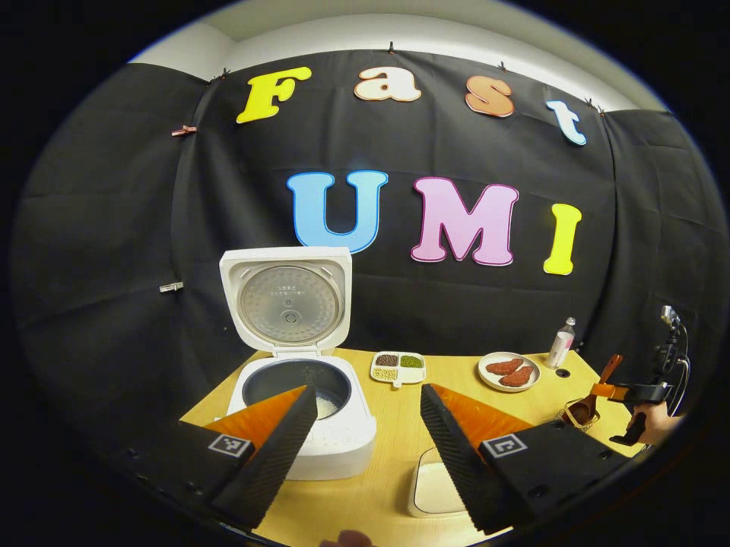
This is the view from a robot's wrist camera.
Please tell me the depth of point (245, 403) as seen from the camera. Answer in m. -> Close to 0.323 m.
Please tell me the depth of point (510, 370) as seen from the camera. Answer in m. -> Close to 0.578 m.
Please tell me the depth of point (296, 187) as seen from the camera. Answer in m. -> Close to 0.733 m.
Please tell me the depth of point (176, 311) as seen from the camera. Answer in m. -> Close to 0.767 m.
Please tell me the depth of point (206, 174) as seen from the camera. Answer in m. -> Close to 0.727 m.
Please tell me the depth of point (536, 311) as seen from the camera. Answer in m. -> Close to 0.744 m.
